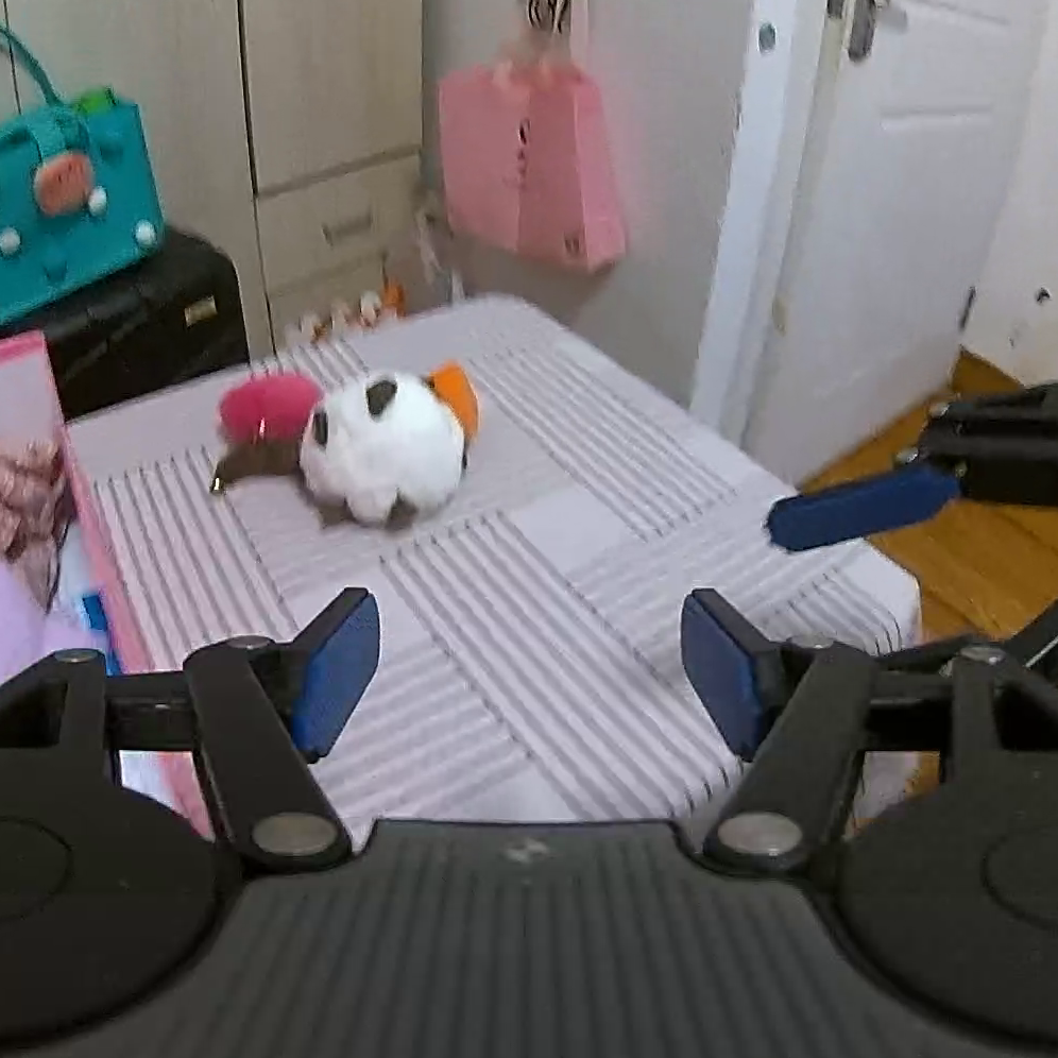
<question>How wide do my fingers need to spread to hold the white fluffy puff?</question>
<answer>8.5 cm</answer>
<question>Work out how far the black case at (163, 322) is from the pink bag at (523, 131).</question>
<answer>56.4 cm</answer>
